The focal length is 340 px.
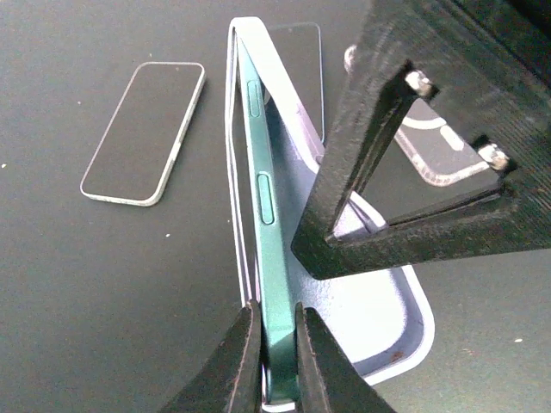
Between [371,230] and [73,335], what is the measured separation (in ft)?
0.731

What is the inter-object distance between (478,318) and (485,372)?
0.096 feet

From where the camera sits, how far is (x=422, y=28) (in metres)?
0.064

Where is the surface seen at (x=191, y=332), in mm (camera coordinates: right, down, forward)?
(-55, 80, 219)

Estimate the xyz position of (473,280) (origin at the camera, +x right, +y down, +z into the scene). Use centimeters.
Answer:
(12.5, 4.5, 21.2)

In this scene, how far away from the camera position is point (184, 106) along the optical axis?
0.301m

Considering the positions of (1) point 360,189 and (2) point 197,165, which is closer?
(1) point 360,189

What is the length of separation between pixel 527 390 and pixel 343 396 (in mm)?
196

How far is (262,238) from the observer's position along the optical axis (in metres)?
0.088

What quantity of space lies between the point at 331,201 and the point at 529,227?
0.046 metres

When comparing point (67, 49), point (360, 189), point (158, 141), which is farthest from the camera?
point (67, 49)

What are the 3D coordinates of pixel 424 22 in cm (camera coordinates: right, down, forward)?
(2.8, -3.5, 6.3)

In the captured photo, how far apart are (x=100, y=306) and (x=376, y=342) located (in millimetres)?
203

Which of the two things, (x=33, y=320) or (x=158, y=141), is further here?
(x=158, y=141)

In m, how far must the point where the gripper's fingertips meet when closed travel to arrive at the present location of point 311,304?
0.022

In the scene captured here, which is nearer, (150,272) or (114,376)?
(114,376)

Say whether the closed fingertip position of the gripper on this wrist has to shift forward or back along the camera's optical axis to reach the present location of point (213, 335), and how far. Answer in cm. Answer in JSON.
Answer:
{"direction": "forward", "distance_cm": 12.1}

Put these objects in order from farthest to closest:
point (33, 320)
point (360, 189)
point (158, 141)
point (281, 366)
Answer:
point (158, 141) → point (33, 320) → point (360, 189) → point (281, 366)

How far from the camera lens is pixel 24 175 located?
0.295 meters

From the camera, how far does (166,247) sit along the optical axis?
248 millimetres

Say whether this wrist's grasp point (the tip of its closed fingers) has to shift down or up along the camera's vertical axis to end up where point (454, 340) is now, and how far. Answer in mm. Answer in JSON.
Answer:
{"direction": "down", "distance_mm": 45}

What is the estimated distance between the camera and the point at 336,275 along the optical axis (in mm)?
104

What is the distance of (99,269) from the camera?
0.808 ft

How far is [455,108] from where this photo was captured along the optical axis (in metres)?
0.067

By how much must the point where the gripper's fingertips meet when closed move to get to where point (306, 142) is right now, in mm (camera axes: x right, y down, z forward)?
(8, -53, 7)

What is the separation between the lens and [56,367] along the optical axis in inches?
8.63

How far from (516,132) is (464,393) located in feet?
0.597
